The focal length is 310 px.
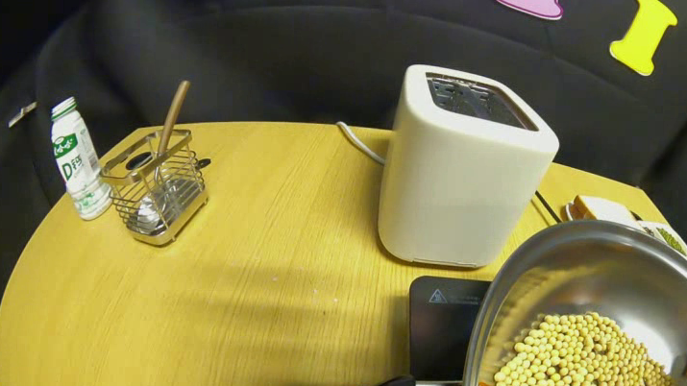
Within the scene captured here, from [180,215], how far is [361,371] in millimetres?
264

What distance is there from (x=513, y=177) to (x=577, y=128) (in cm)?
58.0

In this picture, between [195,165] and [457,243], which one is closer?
[457,243]

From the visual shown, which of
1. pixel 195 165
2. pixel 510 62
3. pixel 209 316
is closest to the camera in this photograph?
pixel 209 316

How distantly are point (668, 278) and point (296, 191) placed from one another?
404 mm

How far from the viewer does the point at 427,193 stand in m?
0.229

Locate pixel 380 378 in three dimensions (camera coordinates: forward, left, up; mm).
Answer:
(187, -21, -154)

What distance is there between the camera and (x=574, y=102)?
1.741ft

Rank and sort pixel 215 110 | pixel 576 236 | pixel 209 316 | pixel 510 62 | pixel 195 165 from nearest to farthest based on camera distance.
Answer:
pixel 576 236
pixel 209 316
pixel 195 165
pixel 510 62
pixel 215 110

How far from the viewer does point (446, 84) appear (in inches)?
12.40

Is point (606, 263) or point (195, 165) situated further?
point (195, 165)

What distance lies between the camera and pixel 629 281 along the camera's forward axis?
0.487 feet

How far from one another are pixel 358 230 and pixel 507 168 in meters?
0.176

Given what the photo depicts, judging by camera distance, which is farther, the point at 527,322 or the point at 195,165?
the point at 195,165

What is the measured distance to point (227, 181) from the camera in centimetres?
40.4

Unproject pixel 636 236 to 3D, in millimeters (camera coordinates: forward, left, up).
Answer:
(142, -204, -22)

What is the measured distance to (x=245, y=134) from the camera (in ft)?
1.735

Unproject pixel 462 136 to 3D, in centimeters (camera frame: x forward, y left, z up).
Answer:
(19.4, -7.7, 4.6)

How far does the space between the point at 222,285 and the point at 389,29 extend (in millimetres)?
550

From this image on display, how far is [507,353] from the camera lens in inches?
5.78

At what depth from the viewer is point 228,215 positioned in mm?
346

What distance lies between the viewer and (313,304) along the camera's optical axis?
24.7cm

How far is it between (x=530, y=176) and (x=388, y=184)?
119 mm
